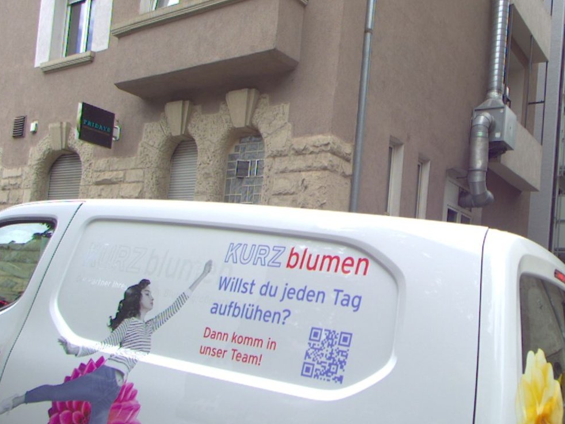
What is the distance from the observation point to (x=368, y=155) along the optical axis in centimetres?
841

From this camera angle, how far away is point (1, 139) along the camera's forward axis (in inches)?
543

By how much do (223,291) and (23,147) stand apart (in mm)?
12254

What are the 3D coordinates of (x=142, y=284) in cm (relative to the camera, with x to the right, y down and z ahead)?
(-53, 28, 230)

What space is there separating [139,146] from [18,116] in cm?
430

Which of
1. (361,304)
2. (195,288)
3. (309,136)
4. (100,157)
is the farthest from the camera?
(100,157)

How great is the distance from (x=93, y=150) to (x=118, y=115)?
0.88m

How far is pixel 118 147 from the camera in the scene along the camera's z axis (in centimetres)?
1094

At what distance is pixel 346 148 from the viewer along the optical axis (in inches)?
314

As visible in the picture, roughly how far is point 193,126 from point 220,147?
2.40 ft

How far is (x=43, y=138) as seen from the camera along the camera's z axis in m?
12.6

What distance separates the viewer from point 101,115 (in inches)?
425

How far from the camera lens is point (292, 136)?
8.22 meters

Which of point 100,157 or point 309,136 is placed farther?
point 100,157

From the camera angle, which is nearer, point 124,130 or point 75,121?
point 124,130

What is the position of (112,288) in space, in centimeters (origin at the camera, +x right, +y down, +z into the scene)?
(-68, 31, 241)

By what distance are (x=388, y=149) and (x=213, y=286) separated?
706cm

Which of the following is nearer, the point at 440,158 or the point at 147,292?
the point at 147,292

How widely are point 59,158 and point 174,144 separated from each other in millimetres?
3626

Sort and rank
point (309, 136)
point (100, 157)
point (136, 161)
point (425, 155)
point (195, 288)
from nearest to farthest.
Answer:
point (195, 288)
point (309, 136)
point (425, 155)
point (136, 161)
point (100, 157)

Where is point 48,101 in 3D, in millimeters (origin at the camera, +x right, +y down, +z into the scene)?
(-4687, -2101, 12744)

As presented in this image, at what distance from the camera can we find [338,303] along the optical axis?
173cm

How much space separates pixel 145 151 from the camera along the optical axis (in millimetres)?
10430
